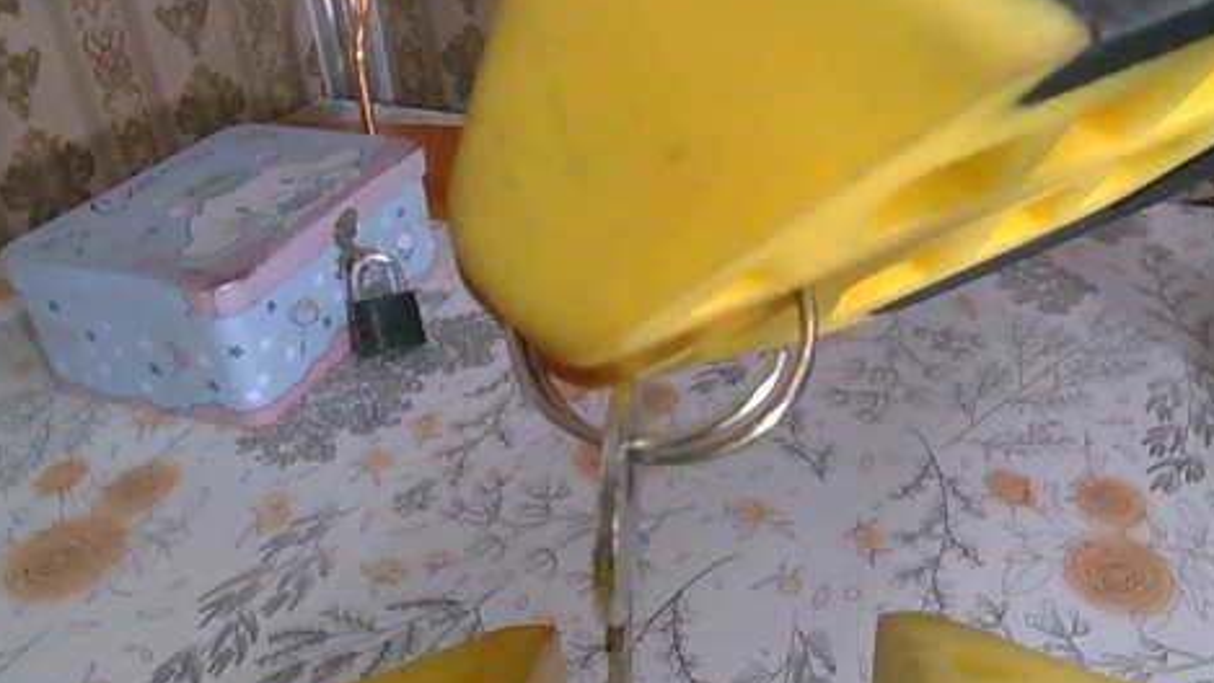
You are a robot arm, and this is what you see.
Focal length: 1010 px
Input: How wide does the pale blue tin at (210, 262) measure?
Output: About 199 mm
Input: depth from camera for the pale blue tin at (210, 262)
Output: About 438 mm
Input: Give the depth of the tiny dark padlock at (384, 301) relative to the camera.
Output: About 498 mm
